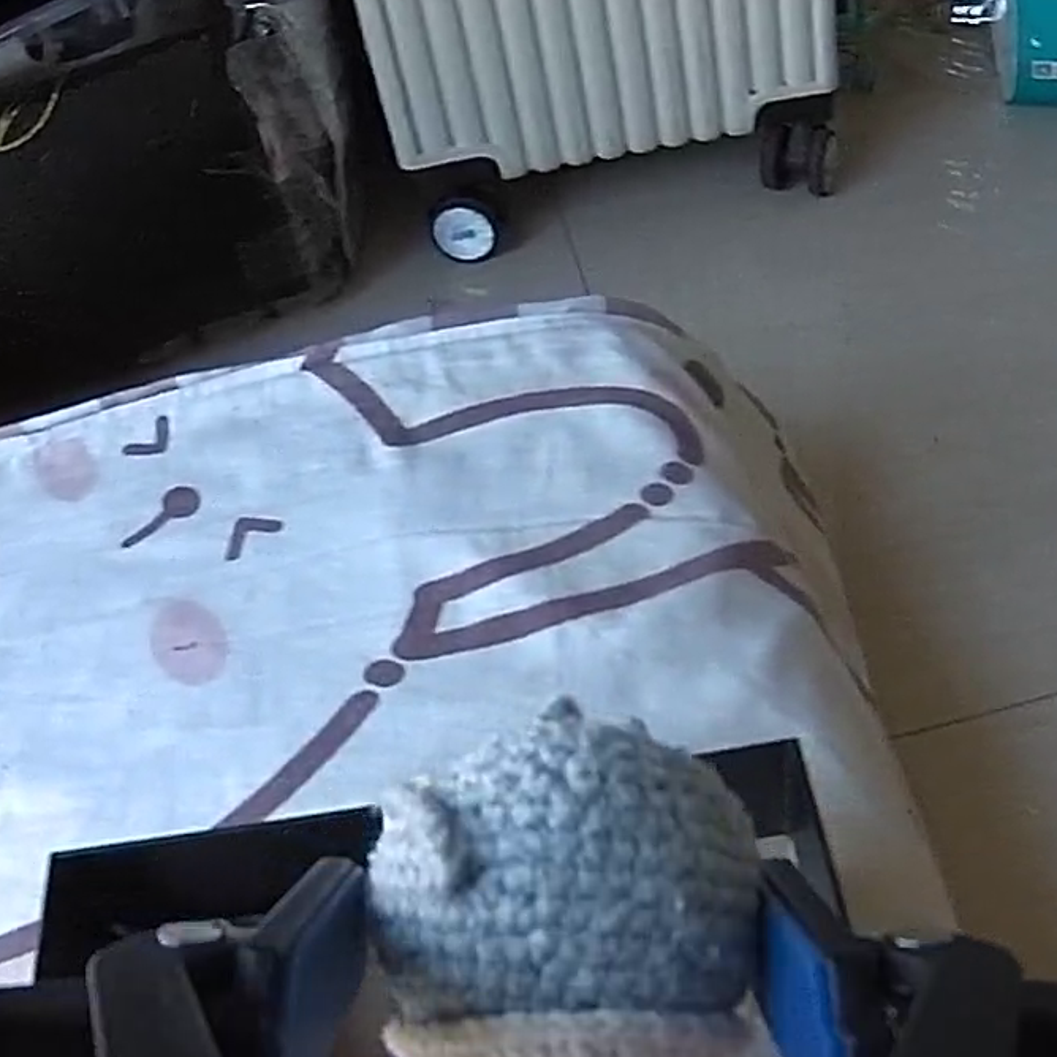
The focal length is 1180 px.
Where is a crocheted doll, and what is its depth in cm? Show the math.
Position in the image: (560, 886)
Endpoints: (374, 940), (752, 978)
Apparent size = √((752 − 374)² + (978 − 940)²) = 380 px
Actual size ≈ 4.0 cm
Depth = focal length × actual size / apparent size = 1180 × 4.0 / 380 = 12.4 cm
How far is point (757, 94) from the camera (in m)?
0.82
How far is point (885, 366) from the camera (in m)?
0.73
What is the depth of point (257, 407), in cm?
50.3
